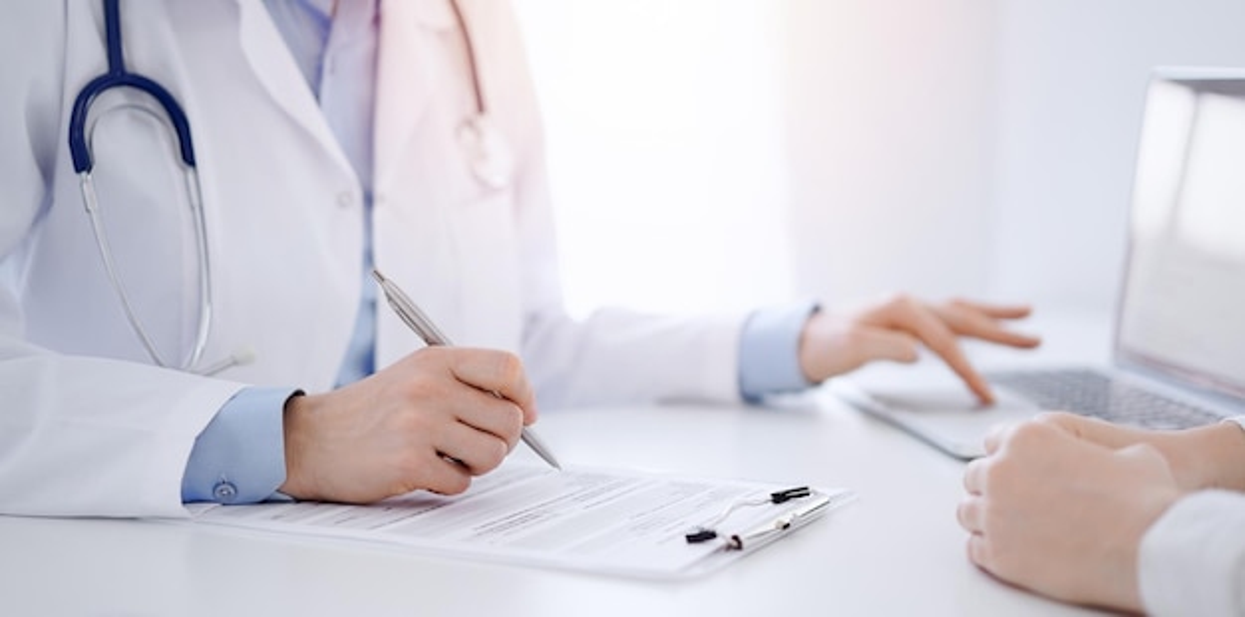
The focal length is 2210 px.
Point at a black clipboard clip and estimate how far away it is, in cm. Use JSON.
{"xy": [766, 528], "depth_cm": 91.3}
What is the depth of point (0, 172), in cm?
104.1
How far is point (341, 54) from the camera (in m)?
1.250
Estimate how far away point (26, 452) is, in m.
0.961
